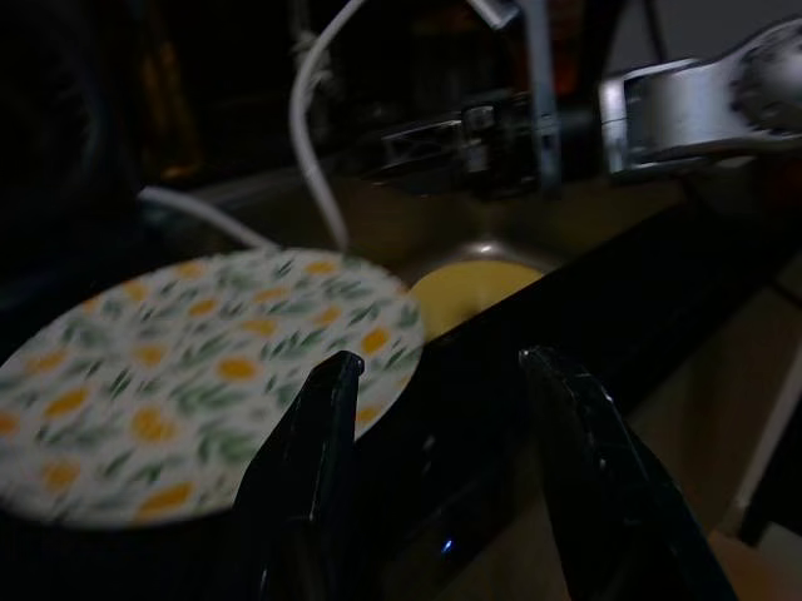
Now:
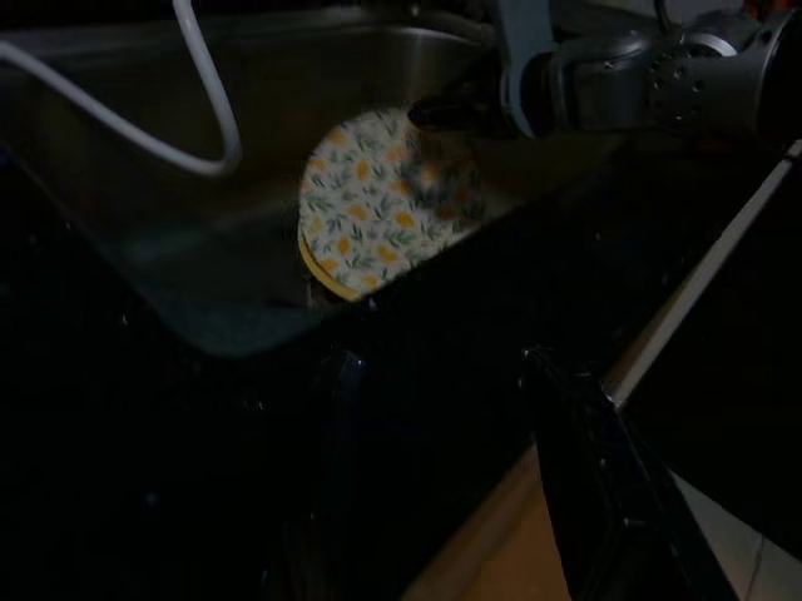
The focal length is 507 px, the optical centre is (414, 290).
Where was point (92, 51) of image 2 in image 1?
[242, 196]
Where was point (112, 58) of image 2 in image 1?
[255, 198]
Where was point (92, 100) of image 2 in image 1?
[243, 230]
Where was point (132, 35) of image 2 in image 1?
[268, 180]
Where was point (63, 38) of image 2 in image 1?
[224, 190]
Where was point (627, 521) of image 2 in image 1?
on the gripper
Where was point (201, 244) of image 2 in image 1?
hidden
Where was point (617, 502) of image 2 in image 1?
on the gripper
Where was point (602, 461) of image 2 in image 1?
on the gripper
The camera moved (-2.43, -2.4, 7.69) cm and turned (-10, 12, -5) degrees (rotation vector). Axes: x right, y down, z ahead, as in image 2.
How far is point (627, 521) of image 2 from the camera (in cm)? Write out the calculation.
Same point in image 1: it moves with the camera, so can't triangulate
Depth by eye ≈ 6.4 cm
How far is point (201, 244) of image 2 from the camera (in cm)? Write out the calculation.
Same point in image 1: hidden, so can't triangulate
Depth by eye ≈ 51.0 cm
